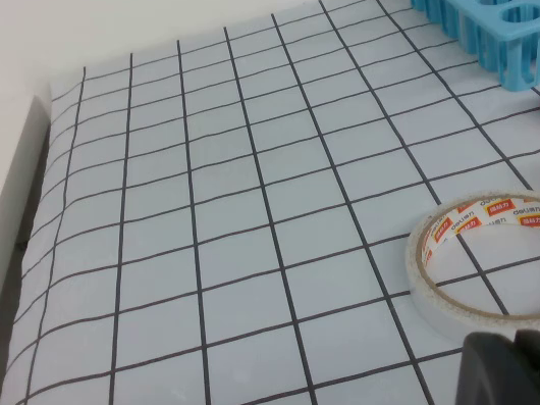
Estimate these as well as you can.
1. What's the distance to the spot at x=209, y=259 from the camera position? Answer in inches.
13.7in
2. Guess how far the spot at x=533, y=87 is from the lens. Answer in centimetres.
41.2cm
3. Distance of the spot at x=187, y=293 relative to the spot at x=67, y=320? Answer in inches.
2.6in
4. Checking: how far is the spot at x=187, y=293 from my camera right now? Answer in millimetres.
332mm
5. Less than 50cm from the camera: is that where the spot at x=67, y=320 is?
Yes
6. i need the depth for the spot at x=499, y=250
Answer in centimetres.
30.9cm
